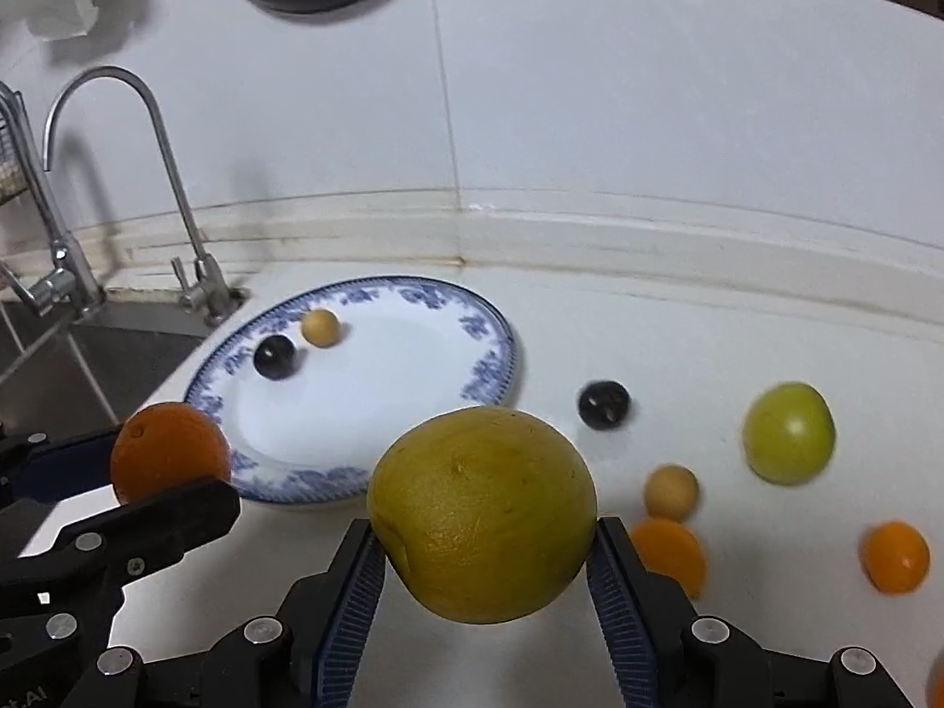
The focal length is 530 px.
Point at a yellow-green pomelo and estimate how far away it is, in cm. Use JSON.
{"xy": [483, 537], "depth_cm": 9.6}
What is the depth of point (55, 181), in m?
0.545
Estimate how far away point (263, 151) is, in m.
0.441
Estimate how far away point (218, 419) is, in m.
0.303
